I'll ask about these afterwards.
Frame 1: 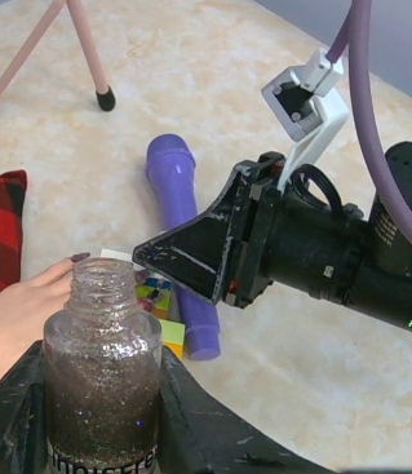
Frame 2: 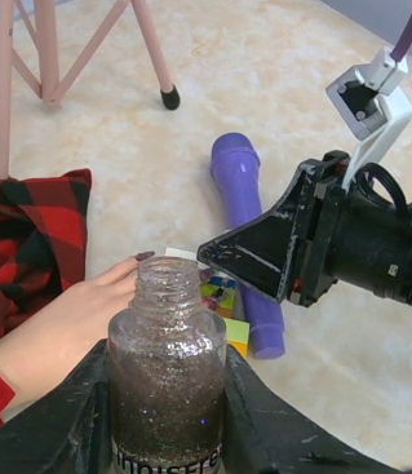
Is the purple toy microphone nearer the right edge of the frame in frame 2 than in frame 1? yes
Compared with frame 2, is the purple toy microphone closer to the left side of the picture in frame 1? yes
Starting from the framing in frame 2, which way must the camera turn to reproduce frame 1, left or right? right
